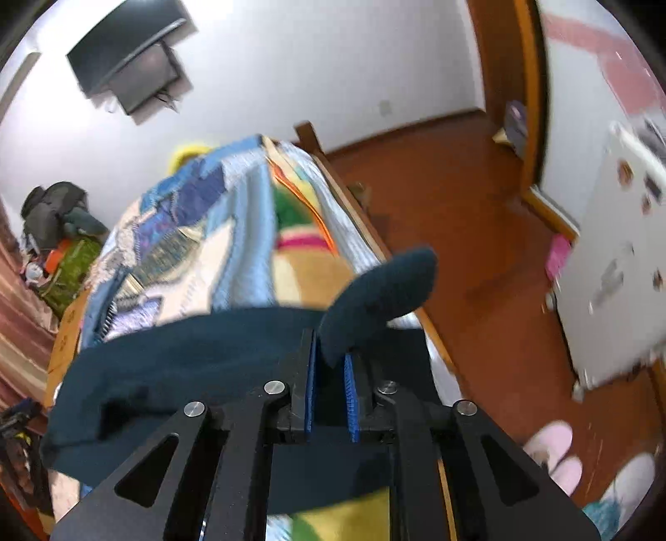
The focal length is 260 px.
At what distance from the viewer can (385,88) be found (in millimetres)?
1307

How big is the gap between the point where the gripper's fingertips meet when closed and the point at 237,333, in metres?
0.118

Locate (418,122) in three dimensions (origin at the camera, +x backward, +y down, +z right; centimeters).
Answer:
(-152.1, -109.7, 66.1)

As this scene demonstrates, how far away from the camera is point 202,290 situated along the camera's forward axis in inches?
12.58

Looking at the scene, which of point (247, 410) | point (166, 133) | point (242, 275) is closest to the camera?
point (247, 410)

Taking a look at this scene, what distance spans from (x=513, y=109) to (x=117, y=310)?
2.021 meters

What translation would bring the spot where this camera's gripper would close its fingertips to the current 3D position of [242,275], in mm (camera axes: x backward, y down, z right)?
(-156, -37, -96)

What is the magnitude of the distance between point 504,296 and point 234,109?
63.20 inches

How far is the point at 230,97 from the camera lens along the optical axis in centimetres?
113.6

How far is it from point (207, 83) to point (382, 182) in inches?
45.28

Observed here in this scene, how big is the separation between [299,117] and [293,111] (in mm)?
57

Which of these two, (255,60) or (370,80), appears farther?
(370,80)

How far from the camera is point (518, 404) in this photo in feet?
1.621

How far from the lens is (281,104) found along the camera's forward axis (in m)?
1.256

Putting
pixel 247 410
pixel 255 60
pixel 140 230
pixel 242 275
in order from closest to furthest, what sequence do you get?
1. pixel 247 410
2. pixel 242 275
3. pixel 140 230
4. pixel 255 60

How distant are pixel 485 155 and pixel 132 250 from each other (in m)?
1.766

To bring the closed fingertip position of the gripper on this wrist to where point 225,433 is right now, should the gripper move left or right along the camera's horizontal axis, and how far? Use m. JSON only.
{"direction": "left", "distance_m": 0.030}

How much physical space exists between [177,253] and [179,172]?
1.596 feet

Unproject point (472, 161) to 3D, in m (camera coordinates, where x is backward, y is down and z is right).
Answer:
(-1.171, -0.640, 0.818)

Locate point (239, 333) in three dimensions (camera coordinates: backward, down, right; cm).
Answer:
(-21.5, 5.0, -7.7)

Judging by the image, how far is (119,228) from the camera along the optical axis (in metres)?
0.713

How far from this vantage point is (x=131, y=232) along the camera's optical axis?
68.4cm

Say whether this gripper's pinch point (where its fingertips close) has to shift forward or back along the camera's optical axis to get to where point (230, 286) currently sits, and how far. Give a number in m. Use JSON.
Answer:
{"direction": "forward", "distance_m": 0.152}

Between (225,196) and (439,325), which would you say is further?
(439,325)

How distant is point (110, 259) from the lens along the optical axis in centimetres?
65.8

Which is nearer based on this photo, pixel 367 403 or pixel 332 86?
pixel 367 403

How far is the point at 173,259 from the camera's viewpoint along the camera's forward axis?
45.9 centimetres
